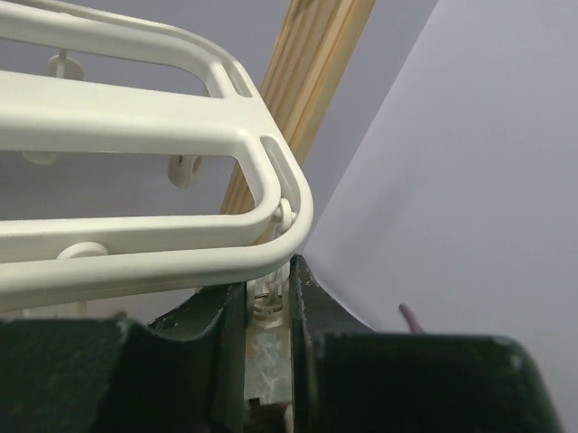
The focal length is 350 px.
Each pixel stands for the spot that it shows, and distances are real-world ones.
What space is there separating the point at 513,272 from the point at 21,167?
0.70m

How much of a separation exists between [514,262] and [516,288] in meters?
0.05

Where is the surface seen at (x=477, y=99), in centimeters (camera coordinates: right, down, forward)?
(31.5, -19.8, 58.1)

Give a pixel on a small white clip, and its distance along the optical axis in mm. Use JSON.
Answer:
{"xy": [265, 307], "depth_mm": 129}

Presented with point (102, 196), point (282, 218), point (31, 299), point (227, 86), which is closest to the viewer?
point (31, 299)

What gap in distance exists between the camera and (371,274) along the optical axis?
2.567 ft

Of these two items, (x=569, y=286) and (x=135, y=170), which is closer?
(x=135, y=170)

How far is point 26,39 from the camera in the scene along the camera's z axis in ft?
0.44

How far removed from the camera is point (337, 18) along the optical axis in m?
0.19

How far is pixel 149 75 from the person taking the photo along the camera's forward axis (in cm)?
33.8

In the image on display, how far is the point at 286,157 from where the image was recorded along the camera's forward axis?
13.1cm

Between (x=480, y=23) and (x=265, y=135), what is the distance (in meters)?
0.59

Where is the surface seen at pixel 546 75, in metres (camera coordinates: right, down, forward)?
(0.384, -0.213, 0.518)

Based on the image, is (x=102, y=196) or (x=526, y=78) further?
(x=526, y=78)

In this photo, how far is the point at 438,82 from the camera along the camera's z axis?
2.005ft

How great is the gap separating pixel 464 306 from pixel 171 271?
0.70m

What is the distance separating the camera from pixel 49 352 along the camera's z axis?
0.106 ft

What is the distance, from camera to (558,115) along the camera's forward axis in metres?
0.52
